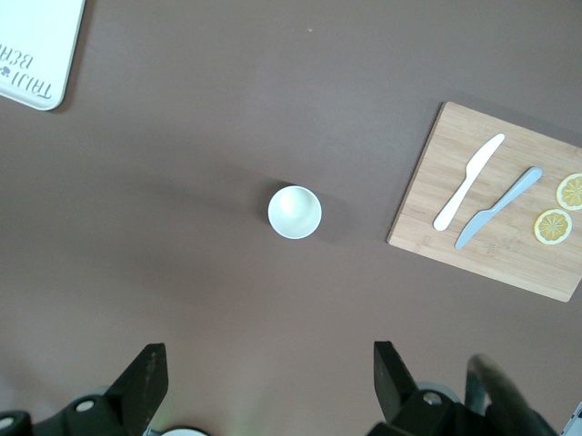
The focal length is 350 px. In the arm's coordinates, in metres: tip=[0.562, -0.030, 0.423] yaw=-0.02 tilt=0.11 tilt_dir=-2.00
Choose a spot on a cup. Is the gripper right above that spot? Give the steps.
Cup: pixel (294, 208)
Going straight down, the gripper lands at: (294, 201)
Gap right in the picture ≈ -0.001 m
Gap up in the picture ≈ -0.012 m
Picture right, in the arm's axes = (cos(yaw), sin(yaw)) = (cos(-0.02), sin(-0.02)) = (1.000, -0.020)
Picture up, in the arm's axes = (-sin(yaw), cos(yaw)) = (0.020, 1.000)
Move = gap right * picture right + gap up * picture up = -0.001 * (1.000, -0.020) + (-0.012) * (0.020, 1.000) = (-0.001, -0.012) m
New position = tip + move = (0.562, -0.030) + (-0.001, -0.012) = (0.561, -0.042) m
Length of the move = sqrt((-0.001)^2 + (-0.012)^2) = 0.012 m
Lined up (within 0.02 m)? 0.012 < 0.02, so yes
